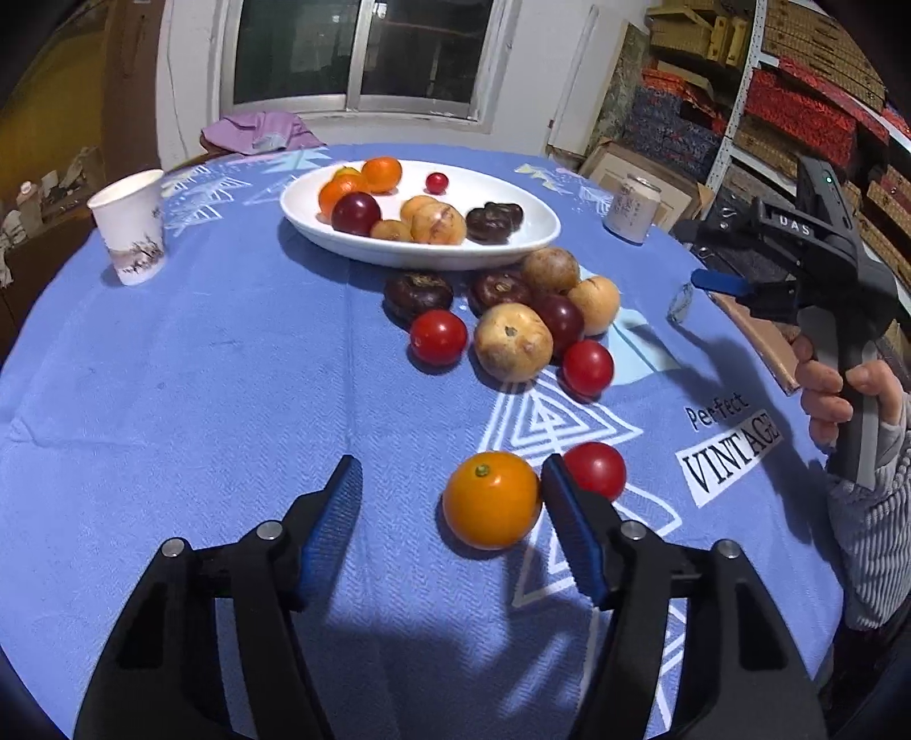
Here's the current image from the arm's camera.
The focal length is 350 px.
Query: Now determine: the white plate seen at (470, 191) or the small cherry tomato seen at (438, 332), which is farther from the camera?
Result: The white plate is the more distant one.
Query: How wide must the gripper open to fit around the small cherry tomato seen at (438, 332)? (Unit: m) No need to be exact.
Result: Best guess: 0.03 metres.
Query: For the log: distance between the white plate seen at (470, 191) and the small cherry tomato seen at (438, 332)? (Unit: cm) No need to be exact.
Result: Looks like 28 centimetres.
